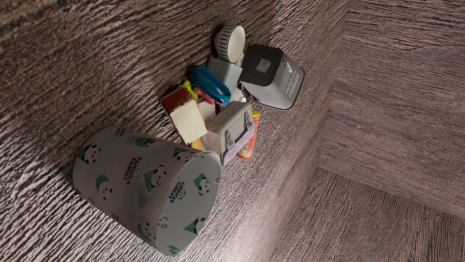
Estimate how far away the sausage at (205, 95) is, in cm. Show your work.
Edges: (195, 88), (214, 104)
Real size across the view: about 7.6 cm
Size in the image = sqrt((214 - 195)^2 + (104 - 88)^2) = 25 px
Focal length: about 330 px
Depth = focal length * real size / size in the image = 330 * 7.6 / 25 = 100.3 cm
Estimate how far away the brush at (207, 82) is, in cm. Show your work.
Edges: (191, 68), (229, 101)
Real size across the view: about 14.4 cm
Size in the image = sqrt((229 - 191)^2 + (101 - 68)^2) = 50 px
Depth = focal length * real size / size in the image = 330 * 14.4 / 50 = 95.0 cm
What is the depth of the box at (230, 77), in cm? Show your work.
Edges: (242, 51), (244, 102)
Real size across the view: about 17.0 cm
Size in the image = sqrt((244 - 242)^2 + (102 - 51)^2) = 51 px
Depth = focal length * real size / size in the image = 330 * 17.0 / 51 = 110.0 cm
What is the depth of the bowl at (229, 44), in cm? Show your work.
Edges: (233, 24), (233, 63)
Real size across the view: about 12.0 cm
Size in the image = 63 - 24 = 39 px
Depth = focal length * real size / size in the image = 330 * 12.0 / 39 = 101.5 cm
